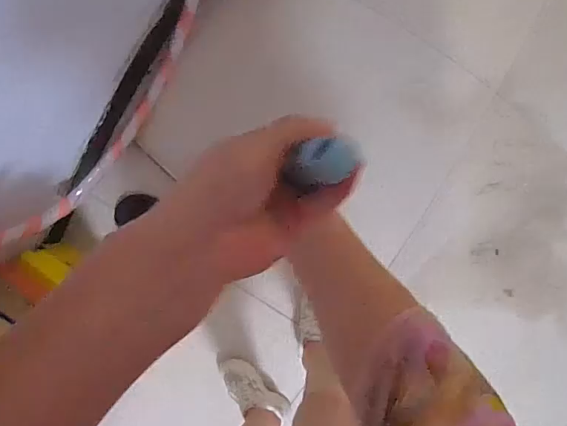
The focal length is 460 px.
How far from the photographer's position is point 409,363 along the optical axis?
0.27 m

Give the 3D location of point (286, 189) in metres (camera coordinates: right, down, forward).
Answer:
(0.002, -0.013, 0.246)

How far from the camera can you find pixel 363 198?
1.09m

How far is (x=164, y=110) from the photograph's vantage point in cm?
107.8

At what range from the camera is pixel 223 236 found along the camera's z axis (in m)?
0.21

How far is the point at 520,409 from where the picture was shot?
44.06 inches

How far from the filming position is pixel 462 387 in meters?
0.25

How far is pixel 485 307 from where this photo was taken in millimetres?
1097

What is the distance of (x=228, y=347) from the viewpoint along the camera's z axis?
1120 mm

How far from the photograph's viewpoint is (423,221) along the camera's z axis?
1.09 metres
